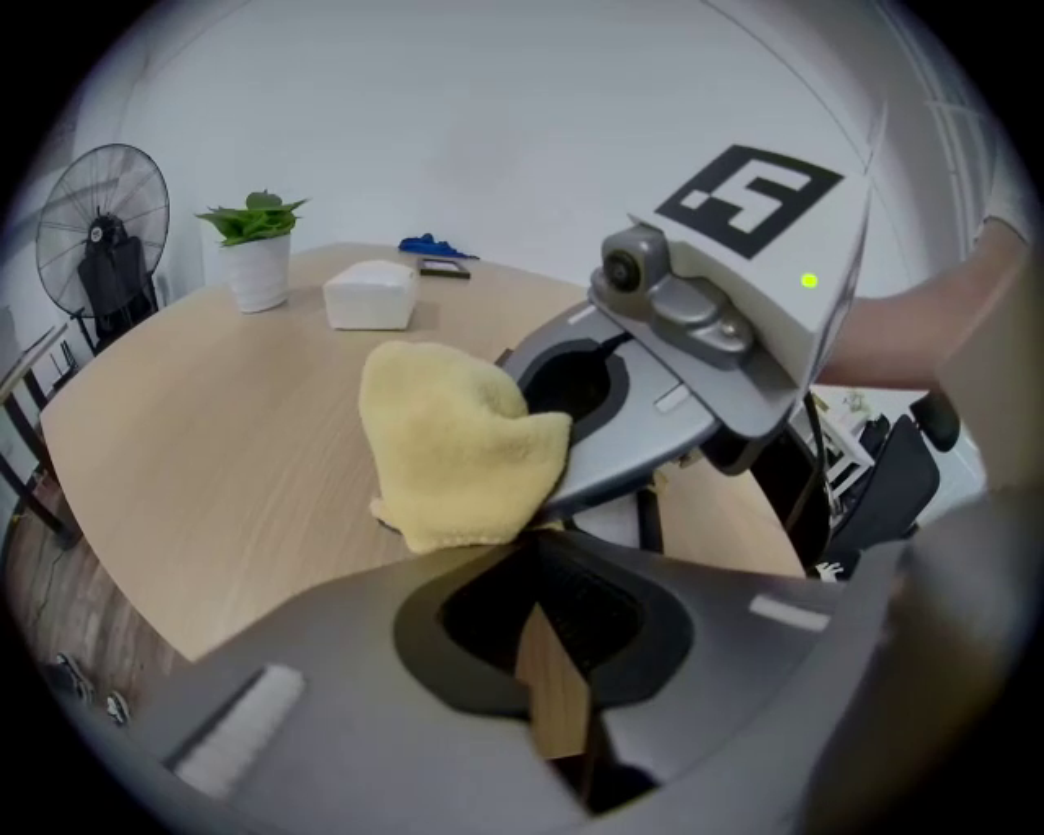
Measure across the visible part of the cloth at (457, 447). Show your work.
Real span ≈ 7.8 cm
Opposite edges: (371, 447), (568, 447)
Span in the image = 568 - 371 = 197 px
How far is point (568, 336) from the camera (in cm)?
12.5
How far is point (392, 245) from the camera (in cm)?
71.7
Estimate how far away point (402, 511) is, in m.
0.086
